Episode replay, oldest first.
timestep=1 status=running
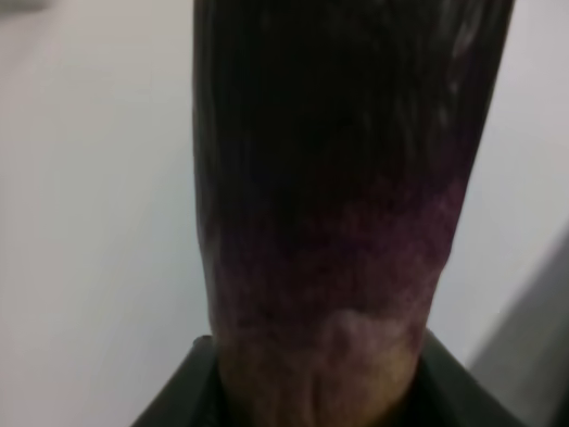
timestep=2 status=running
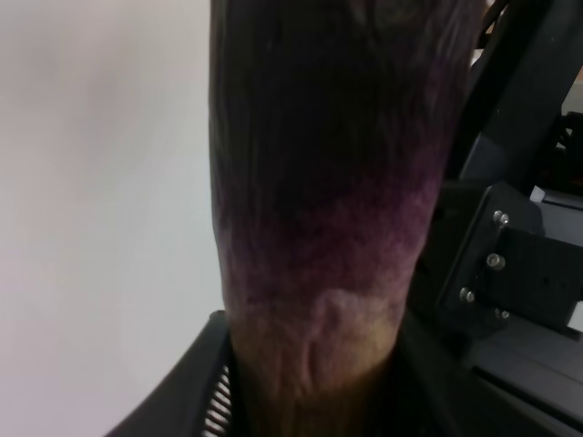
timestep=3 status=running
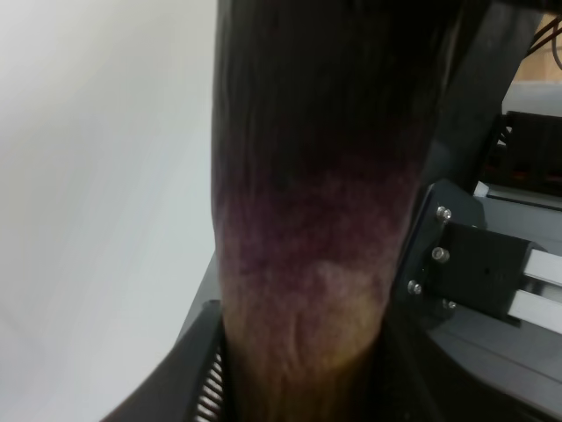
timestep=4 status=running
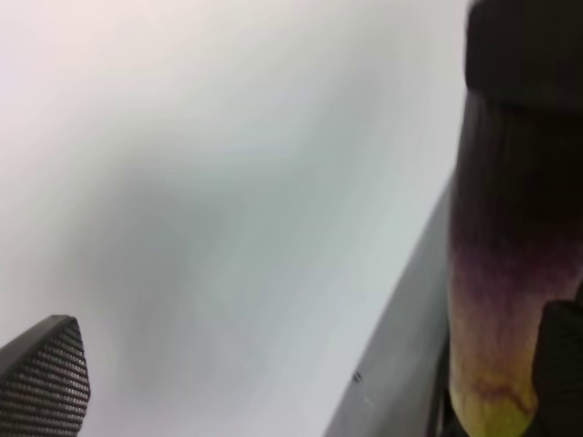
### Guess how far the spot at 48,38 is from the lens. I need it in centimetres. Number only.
25.3

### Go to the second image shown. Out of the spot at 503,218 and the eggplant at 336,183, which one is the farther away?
spot at 503,218

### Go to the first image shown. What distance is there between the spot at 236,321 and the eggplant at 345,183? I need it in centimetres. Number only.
2.6

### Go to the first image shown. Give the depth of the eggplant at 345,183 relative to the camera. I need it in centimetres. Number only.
7.6

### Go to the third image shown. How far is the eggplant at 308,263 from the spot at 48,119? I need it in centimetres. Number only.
19.9

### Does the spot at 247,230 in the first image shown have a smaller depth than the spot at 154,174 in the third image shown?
yes

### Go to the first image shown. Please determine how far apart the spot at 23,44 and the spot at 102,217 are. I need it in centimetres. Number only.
7.4

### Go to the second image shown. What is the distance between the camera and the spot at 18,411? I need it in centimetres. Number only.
25.0

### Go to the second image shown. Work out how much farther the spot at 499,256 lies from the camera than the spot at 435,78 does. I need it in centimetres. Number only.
23.4

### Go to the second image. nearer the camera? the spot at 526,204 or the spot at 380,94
spot at 380,94

